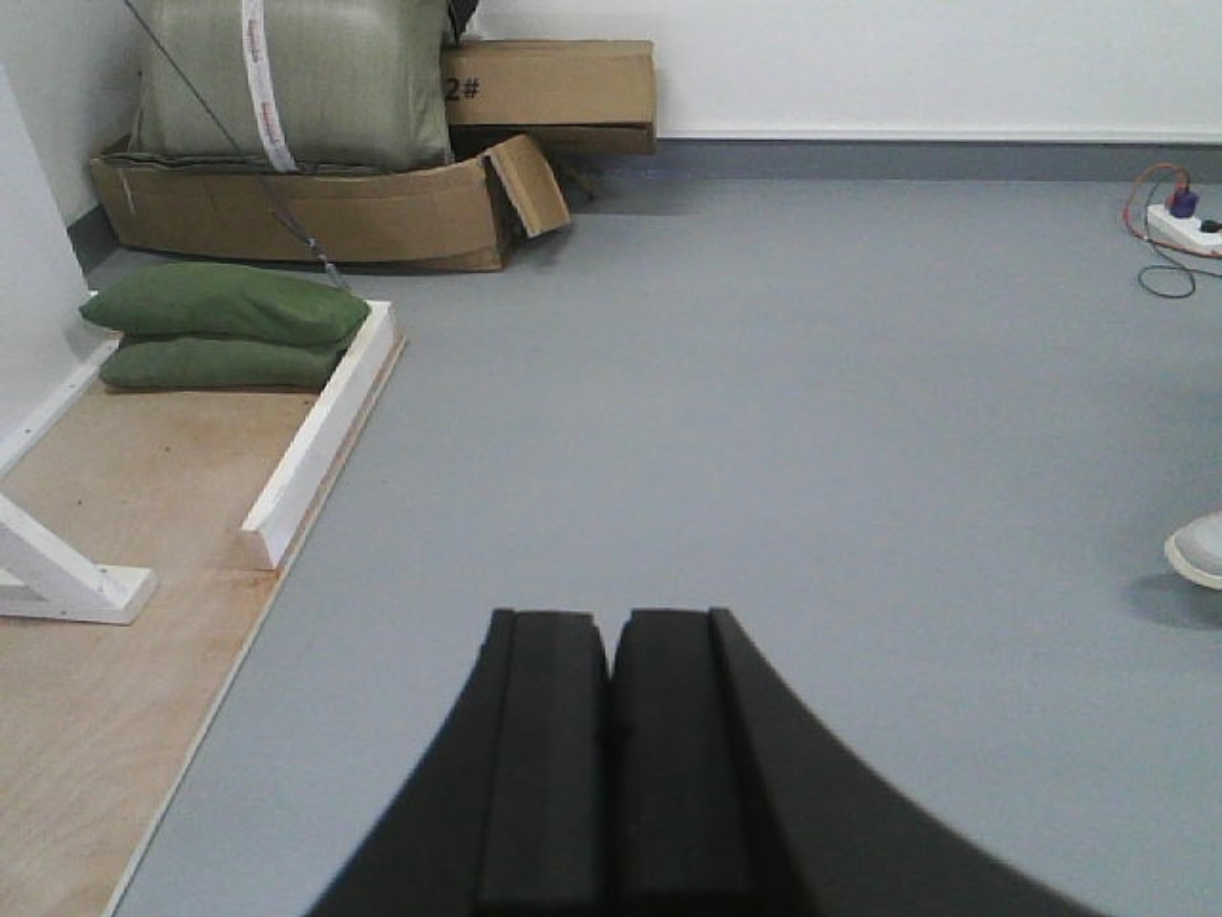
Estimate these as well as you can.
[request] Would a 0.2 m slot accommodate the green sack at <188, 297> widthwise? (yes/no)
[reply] yes
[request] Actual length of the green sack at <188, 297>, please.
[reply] 0.47 m or so.
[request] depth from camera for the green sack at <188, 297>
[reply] Roughly 1.69 m from the viewpoint.
